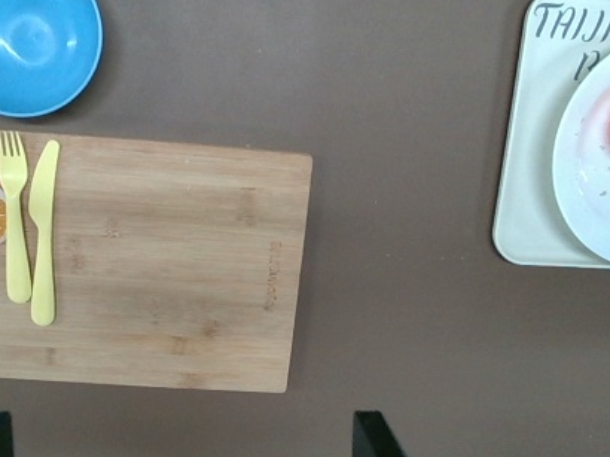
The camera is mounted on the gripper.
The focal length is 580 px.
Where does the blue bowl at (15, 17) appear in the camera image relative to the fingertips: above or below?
above
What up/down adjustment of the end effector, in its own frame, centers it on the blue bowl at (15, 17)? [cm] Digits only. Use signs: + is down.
-19.5
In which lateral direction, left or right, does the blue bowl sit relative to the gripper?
left
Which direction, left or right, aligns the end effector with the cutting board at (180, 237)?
left
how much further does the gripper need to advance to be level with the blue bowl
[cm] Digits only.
34.7
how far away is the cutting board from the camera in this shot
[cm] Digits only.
54.0
